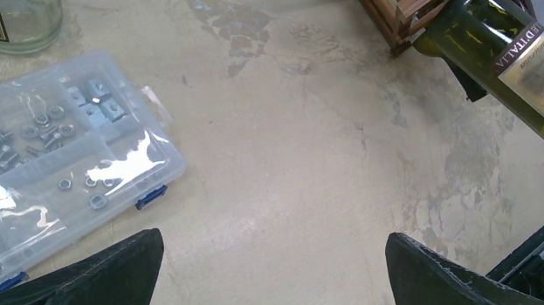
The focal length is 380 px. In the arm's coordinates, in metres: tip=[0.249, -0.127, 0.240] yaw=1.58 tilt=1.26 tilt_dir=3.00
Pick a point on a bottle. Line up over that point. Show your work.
Bottle: at (532, 73)
Where the gripper would land: (178, 291)
Offset right in the picture ≈ 0.271 m
Offset up in the picture ≈ 0.190 m
Picture right, in the arm's axes = (cos(yaw), sin(yaw)) = (cos(1.58), sin(1.58)) = (-0.009, 1.000)
Picture up, in the arm's axes = (-sin(yaw), cos(yaw)) = (-1.000, -0.009)
Move = offset right × picture right + offset up × picture up = 0.271 × (-0.009, 1.000) + 0.190 × (-1.000, -0.009) = (-0.192, 0.269) m
New position = tip + move = (0.249, -0.127) + (-0.192, 0.269) = (0.057, 0.142) m
Distance to move = √((-0.192)² + 0.269²) = 0.330 m
Already lined up (within 0.02 m)? 0.330 ≥ 0.02, so no
